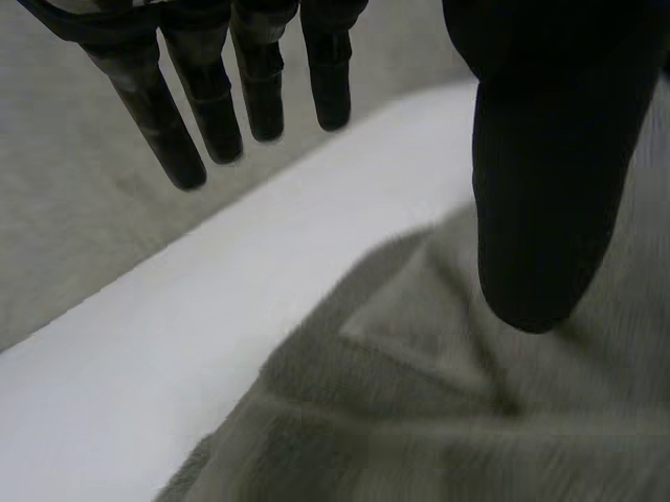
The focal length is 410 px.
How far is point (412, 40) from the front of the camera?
0.966 m

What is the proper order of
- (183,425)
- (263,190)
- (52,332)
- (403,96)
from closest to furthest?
(183,425), (52,332), (263,190), (403,96)

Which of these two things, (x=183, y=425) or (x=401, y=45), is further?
(x=401, y=45)

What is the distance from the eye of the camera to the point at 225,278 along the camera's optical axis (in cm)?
46.2

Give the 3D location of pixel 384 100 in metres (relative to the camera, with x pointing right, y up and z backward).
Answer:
(0.111, 0.352, -0.937)

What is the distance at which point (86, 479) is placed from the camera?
0.278 meters

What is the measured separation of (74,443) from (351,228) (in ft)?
1.014

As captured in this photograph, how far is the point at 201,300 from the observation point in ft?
1.442

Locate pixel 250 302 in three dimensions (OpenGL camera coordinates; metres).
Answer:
(-0.082, -0.046, -0.394)

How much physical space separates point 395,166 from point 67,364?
18.27 inches

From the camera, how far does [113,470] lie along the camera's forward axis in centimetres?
27.6

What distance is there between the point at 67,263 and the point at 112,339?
0.205 m

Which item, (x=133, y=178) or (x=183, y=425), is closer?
(x=183, y=425)

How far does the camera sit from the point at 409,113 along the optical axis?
0.816 metres

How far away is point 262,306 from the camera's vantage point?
0.377 m

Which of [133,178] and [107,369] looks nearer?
[107,369]

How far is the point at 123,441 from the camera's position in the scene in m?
0.296

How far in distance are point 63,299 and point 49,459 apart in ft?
1.085

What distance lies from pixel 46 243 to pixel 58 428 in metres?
0.316

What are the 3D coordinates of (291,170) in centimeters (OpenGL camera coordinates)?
(-8.3, 15.6, -76.6)

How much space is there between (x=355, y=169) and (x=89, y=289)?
0.432 m

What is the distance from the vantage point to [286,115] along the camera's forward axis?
0.780m

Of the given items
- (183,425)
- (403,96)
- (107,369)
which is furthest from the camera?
(403,96)
